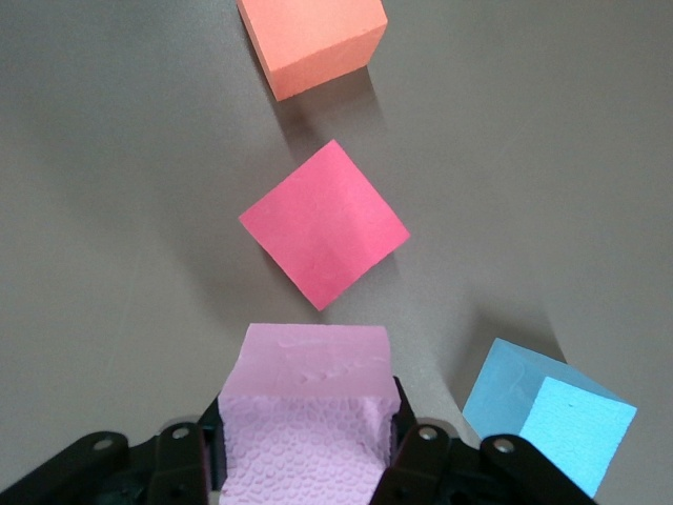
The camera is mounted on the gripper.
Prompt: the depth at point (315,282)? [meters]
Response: 0.200 m

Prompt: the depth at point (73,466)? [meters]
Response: 0.099 m

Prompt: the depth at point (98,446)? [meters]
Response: 0.105 m

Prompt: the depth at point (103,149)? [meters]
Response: 0.239 m

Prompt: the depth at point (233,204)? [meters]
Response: 0.250 m

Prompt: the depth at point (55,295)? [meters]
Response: 0.247 m

